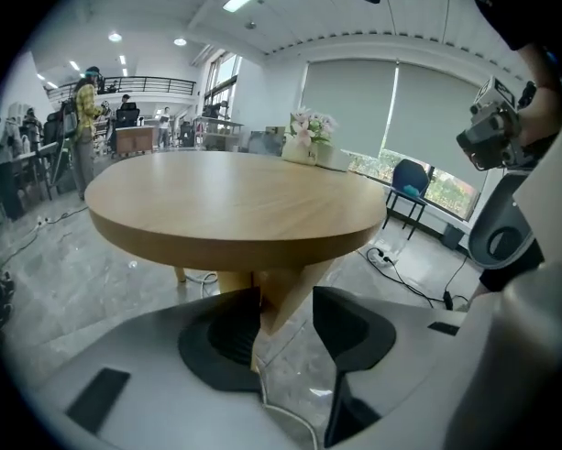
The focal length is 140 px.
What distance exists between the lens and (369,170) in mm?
2006

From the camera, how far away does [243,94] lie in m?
2.88

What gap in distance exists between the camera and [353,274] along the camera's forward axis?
66.6 centimetres

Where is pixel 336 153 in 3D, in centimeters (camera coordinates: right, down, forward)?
(21.0, -26.9, 46.3)

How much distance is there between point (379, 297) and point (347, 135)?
98.62 inches

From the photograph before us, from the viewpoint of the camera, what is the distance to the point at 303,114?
360 mm

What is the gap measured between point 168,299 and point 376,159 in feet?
9.23

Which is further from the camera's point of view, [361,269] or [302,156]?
[361,269]

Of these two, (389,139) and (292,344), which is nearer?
(292,344)

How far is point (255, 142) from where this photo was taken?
242.7 cm

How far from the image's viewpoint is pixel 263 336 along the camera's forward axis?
36.7 centimetres

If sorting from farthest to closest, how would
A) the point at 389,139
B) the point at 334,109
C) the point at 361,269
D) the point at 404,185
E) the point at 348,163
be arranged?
the point at 334,109, the point at 389,139, the point at 404,185, the point at 361,269, the point at 348,163

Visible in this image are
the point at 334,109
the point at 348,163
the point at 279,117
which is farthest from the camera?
the point at 279,117

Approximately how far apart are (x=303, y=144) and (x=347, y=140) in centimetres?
231.8

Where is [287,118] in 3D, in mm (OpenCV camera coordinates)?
(124, -2197, 2431)

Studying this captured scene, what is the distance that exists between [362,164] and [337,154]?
210.9 cm

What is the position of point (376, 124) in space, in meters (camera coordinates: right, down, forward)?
(1.527, -1.618, 1.646)

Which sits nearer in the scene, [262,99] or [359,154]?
[359,154]

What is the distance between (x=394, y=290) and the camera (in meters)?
0.58

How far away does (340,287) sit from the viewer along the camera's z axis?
0.58m

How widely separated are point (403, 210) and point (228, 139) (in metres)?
4.25

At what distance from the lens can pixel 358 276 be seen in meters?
0.66

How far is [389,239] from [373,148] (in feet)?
5.35
